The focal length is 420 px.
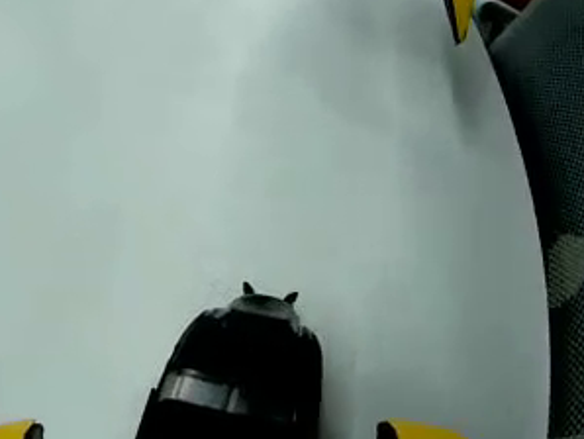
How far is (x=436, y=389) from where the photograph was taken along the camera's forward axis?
183 mm

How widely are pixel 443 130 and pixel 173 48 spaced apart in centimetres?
21.9

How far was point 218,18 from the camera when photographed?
33.7 cm

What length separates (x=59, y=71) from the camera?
0.289 metres

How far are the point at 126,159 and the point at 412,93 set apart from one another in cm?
21.1

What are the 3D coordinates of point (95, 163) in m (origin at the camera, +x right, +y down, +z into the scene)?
(-0.122, -0.036, 0.237)

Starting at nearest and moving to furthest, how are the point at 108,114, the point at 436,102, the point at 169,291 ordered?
the point at 169,291
the point at 108,114
the point at 436,102

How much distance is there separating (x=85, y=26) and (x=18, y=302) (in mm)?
278

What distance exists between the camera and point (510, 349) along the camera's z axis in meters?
0.196

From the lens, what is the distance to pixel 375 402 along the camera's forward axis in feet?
0.581

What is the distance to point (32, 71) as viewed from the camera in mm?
290

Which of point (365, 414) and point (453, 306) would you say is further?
point (453, 306)

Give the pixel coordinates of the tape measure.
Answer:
(234, 416)

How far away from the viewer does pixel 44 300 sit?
0.186 meters

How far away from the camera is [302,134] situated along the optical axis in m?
0.262

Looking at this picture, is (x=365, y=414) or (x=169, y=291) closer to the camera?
(x=365, y=414)

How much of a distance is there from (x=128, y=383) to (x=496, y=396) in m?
0.184

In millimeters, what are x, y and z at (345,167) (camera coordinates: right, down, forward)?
(33, -31, 250)
